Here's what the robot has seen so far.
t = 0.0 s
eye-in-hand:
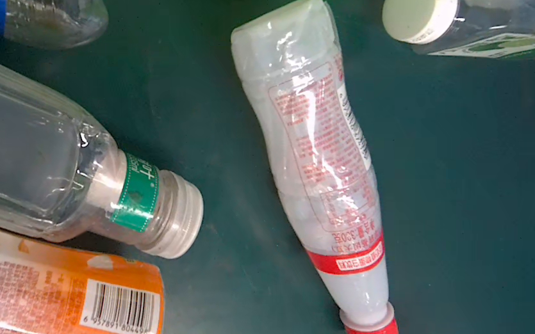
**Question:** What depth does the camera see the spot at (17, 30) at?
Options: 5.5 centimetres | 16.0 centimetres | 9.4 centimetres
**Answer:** 16.0 centimetres

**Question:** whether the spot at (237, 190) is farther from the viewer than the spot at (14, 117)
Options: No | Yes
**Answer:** Yes

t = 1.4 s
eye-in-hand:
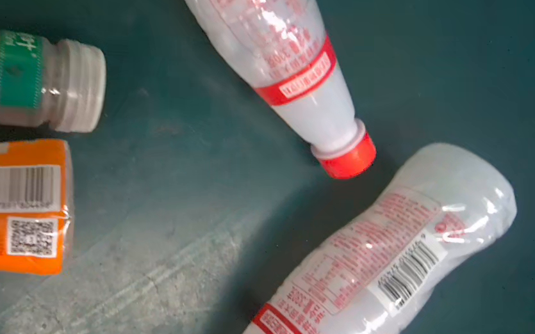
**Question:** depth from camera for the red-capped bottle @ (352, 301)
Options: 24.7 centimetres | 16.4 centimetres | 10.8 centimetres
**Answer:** 24.7 centimetres

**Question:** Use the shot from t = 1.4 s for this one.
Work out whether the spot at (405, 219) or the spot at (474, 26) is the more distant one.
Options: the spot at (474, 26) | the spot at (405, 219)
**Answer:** the spot at (474, 26)

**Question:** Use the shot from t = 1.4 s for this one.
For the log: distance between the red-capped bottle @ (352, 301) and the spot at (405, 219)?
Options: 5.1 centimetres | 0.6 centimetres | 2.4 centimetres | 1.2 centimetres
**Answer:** 5.1 centimetres

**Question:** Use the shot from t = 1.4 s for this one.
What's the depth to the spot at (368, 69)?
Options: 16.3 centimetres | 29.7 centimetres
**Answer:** 29.7 centimetres

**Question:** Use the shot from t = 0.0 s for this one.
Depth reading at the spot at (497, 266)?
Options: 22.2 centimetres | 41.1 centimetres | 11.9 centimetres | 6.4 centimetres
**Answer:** 41.1 centimetres

